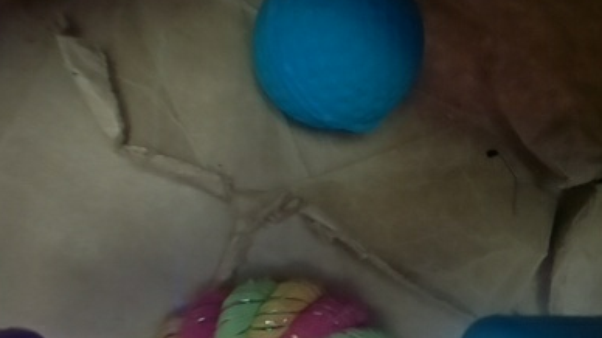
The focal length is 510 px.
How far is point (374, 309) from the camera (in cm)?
12.9
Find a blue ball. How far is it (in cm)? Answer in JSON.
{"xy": [339, 25], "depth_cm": 11.1}
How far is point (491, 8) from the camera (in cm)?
12.0
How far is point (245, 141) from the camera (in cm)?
13.4
